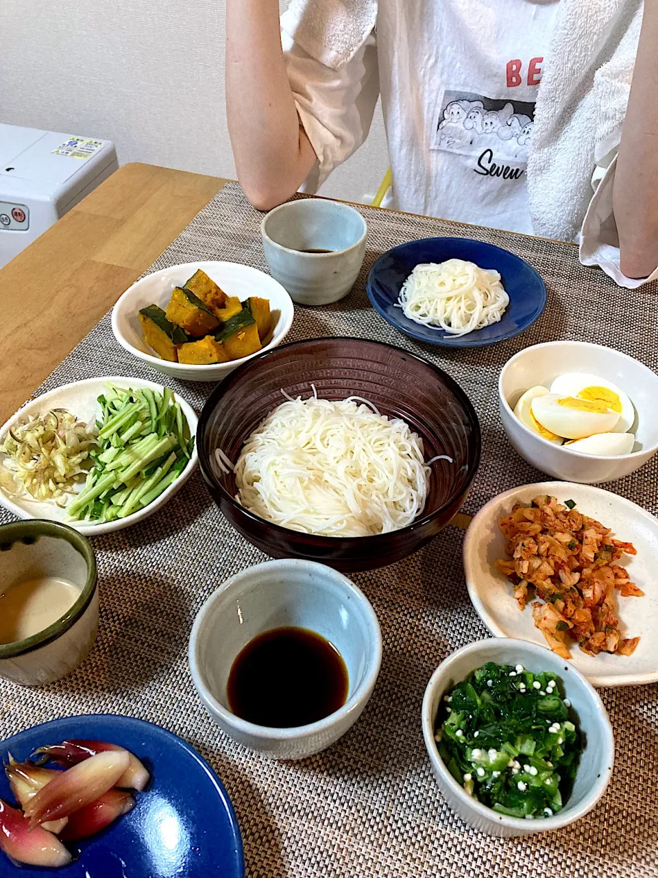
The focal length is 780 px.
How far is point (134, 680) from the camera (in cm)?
53.7
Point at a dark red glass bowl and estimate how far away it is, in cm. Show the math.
Location: (344, 380)
Edge pixels: (199, 428), (478, 446)
Span in the image = √((478 - 199)² + (446 - 428)²) = 280 px
Real span ≈ 22.1 cm
Depth = focal length · real span / span in the image = 780 · 22.1 / 280 = 61.6 cm
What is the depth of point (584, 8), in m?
0.848
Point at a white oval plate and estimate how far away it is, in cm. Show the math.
Location: (162, 297)
Edge pixels: (112, 325), (290, 297)
Span in the image = √((290 - 112)² + (325 - 297)²) = 180 px
Real span ≈ 17.3 cm
Depth = focal length · real span / span in the image = 780 · 17.3 / 180 = 75.0 cm
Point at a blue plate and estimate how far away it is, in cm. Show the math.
Location: (472, 252)
Edge pixels: (369, 278), (545, 298)
Span in the image = √((545 - 369)² + (298 - 278)²) = 177 px
Real span ≈ 18.4 cm
Depth = focal length · real span / span in the image = 780 · 18.4 / 177 = 81.1 cm
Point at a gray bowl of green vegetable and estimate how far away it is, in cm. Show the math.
Location: (517, 739)
Edge pixels: (454, 652), (576, 819)
Span in the image = √((576 - 454)² + (819 - 652)²) = 207 px
Real span ≈ 12.5 cm
Depth = focal length · real span / span in the image = 780 · 12.5 / 207 = 47.1 cm
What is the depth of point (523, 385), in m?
0.698
